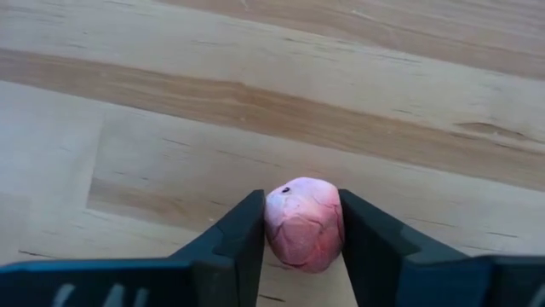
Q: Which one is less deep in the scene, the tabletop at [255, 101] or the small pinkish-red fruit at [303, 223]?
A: Should be the small pinkish-red fruit.
